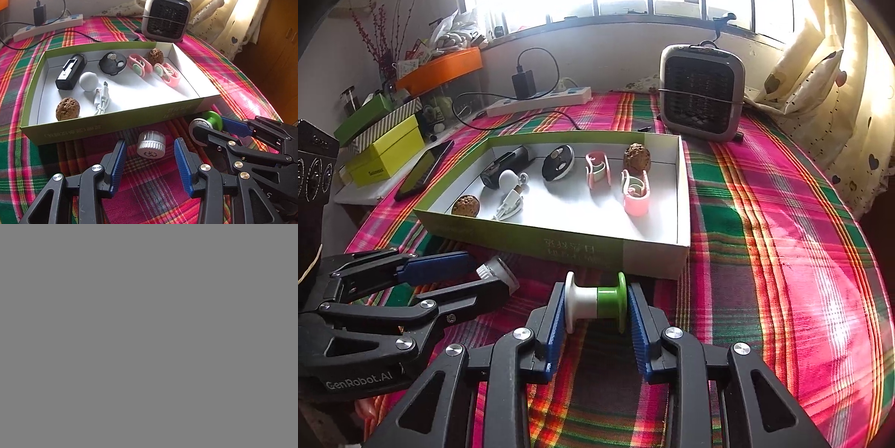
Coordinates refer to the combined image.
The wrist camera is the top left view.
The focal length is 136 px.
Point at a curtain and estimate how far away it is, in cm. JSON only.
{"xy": [234, 7], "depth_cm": 50.8}
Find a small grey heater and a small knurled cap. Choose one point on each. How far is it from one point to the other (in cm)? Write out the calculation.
Small grey heater: pixel (166, 17), depth ≈ 28.3 cm
Small knurled cap: pixel (151, 144), depth ≈ 11.6 cm
Difference in the image plane ≈ 25.7 cm
Depth difference = 28.3 - 11.6 = 16.7 cm
Distance = √(difference in the image plane² + depth difference²) = √(25.7² + 16.7²) = 30.6 cm
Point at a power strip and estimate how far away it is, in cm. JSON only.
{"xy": [49, 27], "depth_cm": 27.5}
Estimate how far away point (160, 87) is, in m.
0.21
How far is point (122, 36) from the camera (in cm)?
31.3
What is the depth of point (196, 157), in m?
0.09
